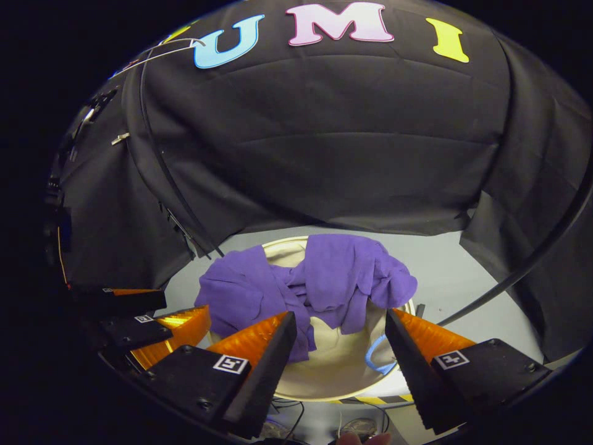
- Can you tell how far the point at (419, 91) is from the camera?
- Approx. 436 millimetres
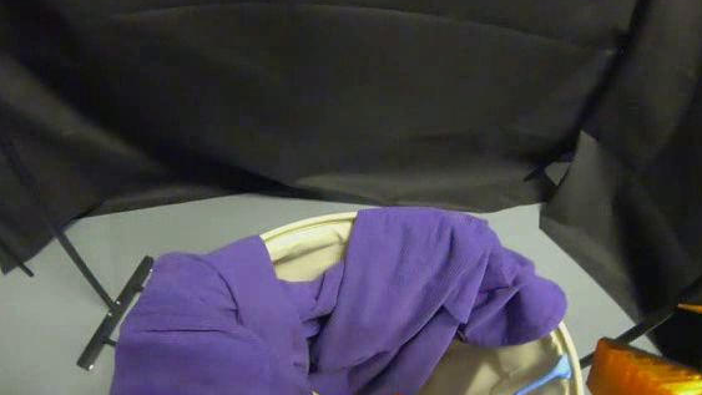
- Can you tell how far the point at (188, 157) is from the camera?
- Approx. 820 millimetres
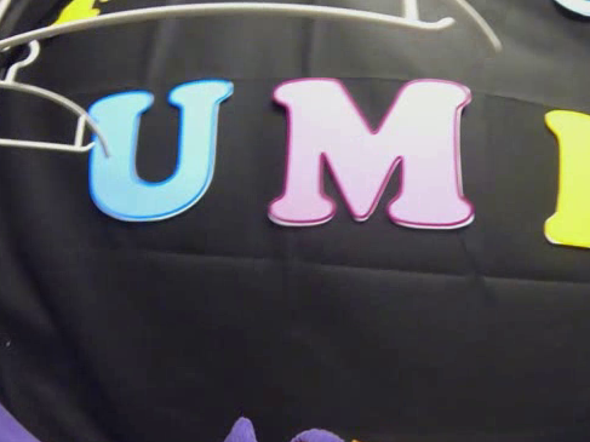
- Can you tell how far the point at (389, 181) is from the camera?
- Approx. 659 millimetres
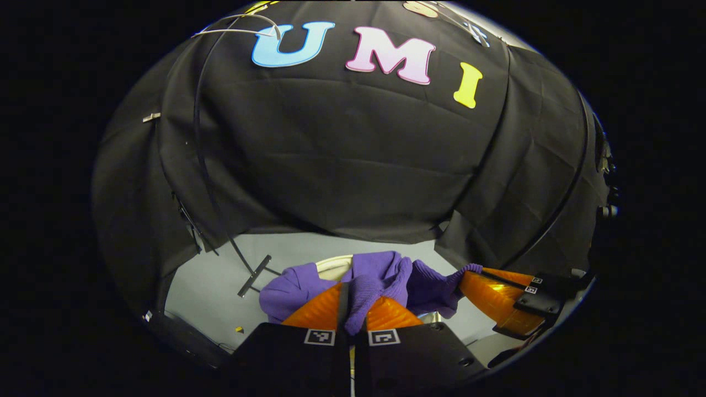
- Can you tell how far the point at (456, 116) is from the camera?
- Approx. 582 millimetres
